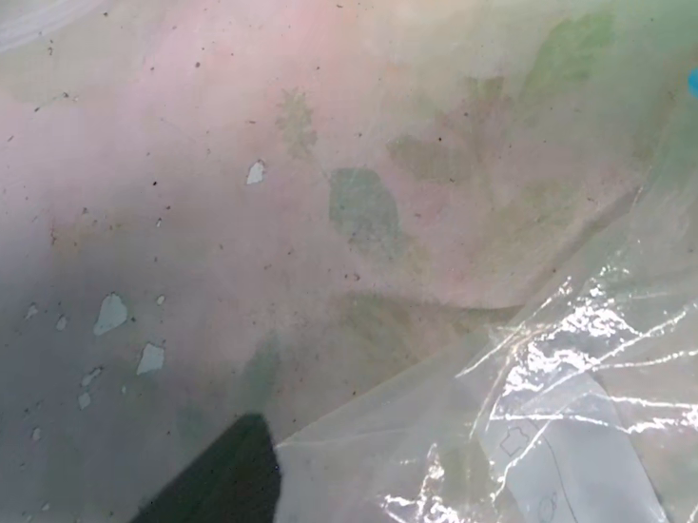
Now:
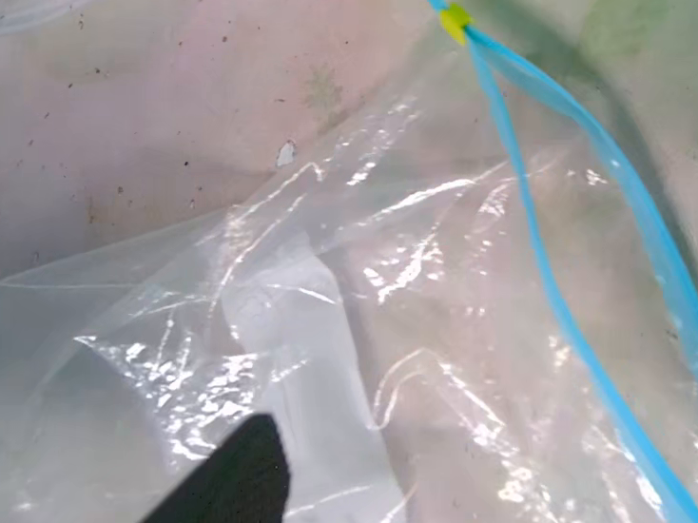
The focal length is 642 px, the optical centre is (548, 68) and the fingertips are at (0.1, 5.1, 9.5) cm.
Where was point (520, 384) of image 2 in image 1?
[480, 383]
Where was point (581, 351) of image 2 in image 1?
[535, 348]
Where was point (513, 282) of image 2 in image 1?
[473, 287]
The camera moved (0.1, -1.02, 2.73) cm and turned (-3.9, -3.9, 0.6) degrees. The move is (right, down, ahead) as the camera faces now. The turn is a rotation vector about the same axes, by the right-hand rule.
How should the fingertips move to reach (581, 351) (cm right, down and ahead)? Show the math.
Same point in image 1: (535, 348)
Lens distortion: small
Without the rotation = (535, 348) rotated by (3.9, 3.9, -0.6) degrees = (581, 298)
Disparity in y = 298 - 351 = -53 px
Pixels from centre = 298 - 68 = 230 px
Depth = (focal length * move down - pixels from centre * move ahead) / disparity = (642 * (-1.02) - 230 * 2.73) / (-53) = (-654.84 - 627.9) / (-53) = -1282.74 / (-53) = 24.2 cm
Right of the camera ≈ 1.2 cm
Down from the camera ≈ 9.9 cm
Offset = (right, down, depth) - fingertips = (1.2, 9.9, 24.2) - (0.1, 5.1, 9.5) = (1.1, 4.8, 14.7) cm
Between the fingers? no
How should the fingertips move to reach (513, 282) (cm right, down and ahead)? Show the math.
Same point in image 1: (473, 287)
Lens distortion: small
Without the rotation = (473, 287) rotated by (3.9, 3.9, -0.6) degrees = (520, 239)
Disparity in y = 239 - 282 = -43 px
Pixels from centre = 239 - 68 = 171 px
Depth = (focal length * move down - pixels from centre * move ahead) / disparity = (642 * (-1.02) - 171 * 2.73) / (-43) = (-654.84 - 466.83) / (-43) = -1121.67 / (-43) = 26.1 cm
Right of the camera ≈ -1.4 cm
Down from the camera ≈ 8.1 cm
Offset = (right, down, depth) - fingertips = (-1.4, 8.1, 26.1) - (0.1, 5.1, 9.5) = (-1.5, 3.0, 16.6) cm
Between the fingers? no
